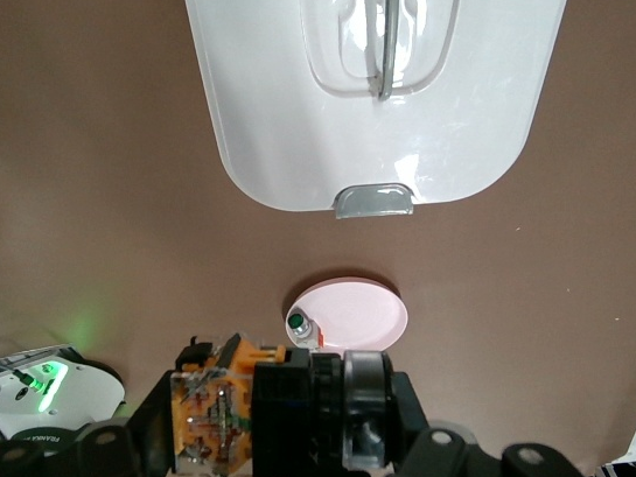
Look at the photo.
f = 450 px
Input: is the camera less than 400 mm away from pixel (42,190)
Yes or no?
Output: no
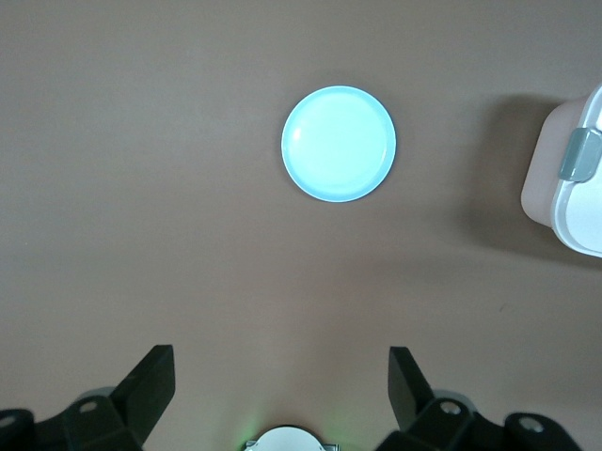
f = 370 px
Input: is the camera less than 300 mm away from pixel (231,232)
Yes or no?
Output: no
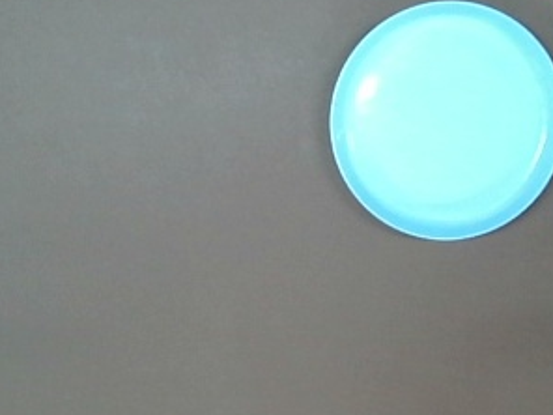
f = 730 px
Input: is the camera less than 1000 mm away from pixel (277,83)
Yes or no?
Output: yes
